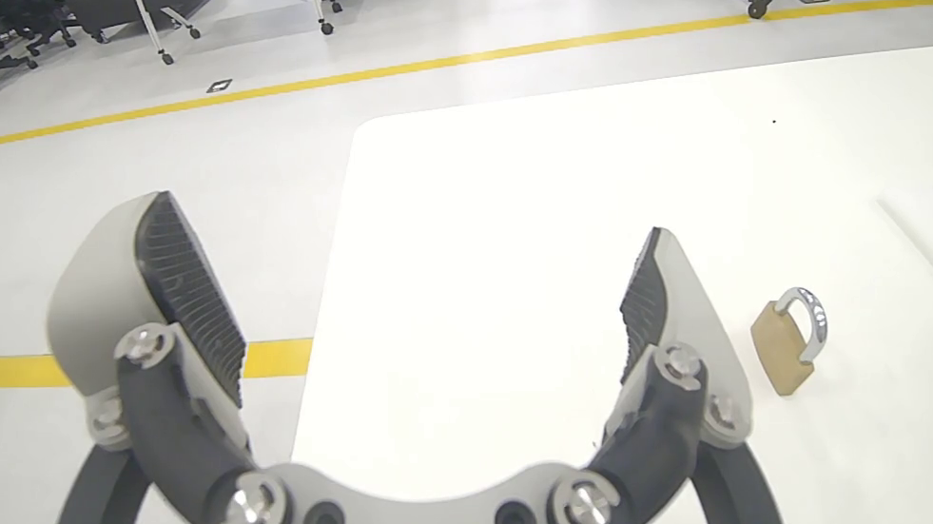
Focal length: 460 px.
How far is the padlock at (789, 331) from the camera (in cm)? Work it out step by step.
Actual size ≈ 4.3 cm
Opposite edges: (774, 301), (811, 374)
Apparent size = √((811 - 774)² + (374 - 301)²) = 82 px
Distance from the camera = focal length · actual size / apparent size = 460 · 4.3 / 82 = 24.1 cm
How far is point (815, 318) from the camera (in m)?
0.23
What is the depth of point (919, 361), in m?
0.25
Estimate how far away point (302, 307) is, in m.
1.29
